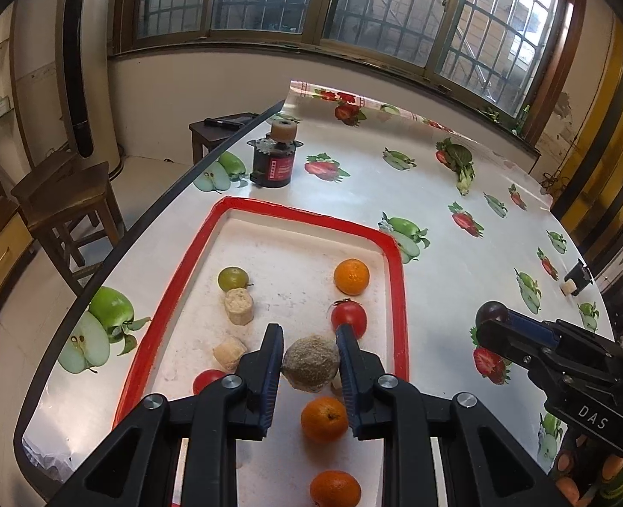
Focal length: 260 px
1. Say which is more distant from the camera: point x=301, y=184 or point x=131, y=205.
point x=131, y=205
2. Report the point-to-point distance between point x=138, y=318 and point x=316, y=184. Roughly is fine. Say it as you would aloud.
three hundred one millimetres
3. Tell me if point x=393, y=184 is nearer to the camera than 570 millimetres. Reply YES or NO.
YES
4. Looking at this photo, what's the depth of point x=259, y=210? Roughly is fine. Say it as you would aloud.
two hundred ninety-three millimetres
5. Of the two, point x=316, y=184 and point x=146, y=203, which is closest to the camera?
point x=316, y=184
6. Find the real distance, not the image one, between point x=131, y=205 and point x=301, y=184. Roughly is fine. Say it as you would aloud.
one thousand four hundred fifty-one millimetres
